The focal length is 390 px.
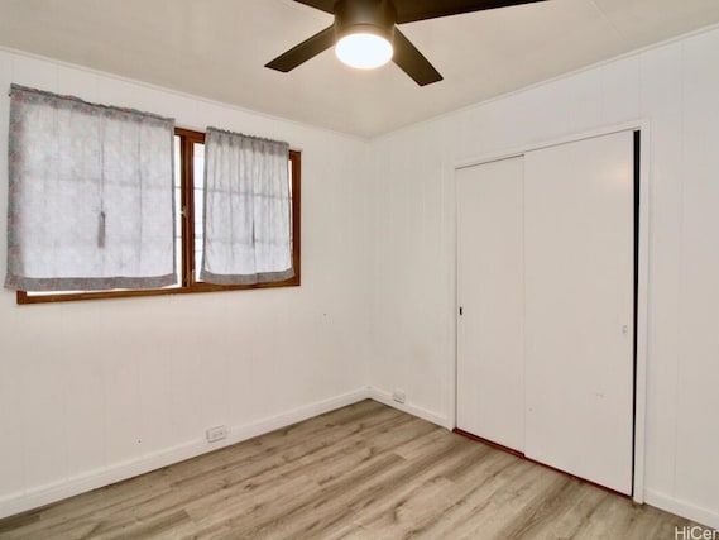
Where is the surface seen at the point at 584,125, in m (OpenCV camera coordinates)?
(1.43, -0.91, 2.45)

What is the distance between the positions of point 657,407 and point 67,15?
3.70 meters

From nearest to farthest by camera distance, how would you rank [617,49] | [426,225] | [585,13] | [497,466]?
[585,13]
[617,49]
[497,466]
[426,225]

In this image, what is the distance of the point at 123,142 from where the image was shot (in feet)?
8.42

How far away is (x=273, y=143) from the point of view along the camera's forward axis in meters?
3.23

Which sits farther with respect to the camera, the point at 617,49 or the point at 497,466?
the point at 497,466

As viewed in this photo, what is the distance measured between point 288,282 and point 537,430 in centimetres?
223

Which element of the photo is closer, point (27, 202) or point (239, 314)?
point (27, 202)

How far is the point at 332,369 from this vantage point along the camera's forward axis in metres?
3.75

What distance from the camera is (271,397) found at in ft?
10.9

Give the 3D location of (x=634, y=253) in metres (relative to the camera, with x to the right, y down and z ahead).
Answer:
(1.61, -0.10, 2.25)

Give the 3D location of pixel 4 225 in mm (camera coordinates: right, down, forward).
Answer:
(-1979, -247, 2282)

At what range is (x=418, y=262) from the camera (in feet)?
11.6

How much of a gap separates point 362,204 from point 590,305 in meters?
2.26

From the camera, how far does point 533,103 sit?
2.69 metres

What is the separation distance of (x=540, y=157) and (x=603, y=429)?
1.79 meters

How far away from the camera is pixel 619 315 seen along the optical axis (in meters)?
2.31

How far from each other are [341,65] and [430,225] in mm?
1517

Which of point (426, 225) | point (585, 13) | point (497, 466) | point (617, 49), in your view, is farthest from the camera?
point (426, 225)

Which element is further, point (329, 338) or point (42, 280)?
point (329, 338)

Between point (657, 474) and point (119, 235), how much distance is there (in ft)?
11.6

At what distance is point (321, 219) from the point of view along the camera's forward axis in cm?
366

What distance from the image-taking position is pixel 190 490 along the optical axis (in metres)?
2.49
